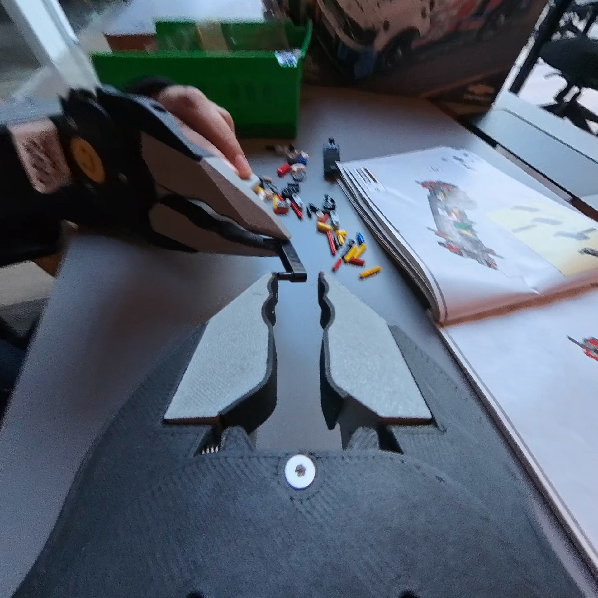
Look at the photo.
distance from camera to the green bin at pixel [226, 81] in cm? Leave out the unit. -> 33.6
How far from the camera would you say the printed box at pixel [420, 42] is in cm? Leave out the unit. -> 43.5
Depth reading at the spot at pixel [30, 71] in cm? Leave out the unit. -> 281.1
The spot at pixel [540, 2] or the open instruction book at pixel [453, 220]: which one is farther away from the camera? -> spot at pixel [540, 2]
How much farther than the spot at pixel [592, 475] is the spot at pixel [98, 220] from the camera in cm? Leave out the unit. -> 13.5
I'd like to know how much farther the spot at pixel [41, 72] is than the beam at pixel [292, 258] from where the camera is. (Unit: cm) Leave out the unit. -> 263.8
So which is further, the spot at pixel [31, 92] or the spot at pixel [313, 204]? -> spot at pixel [31, 92]
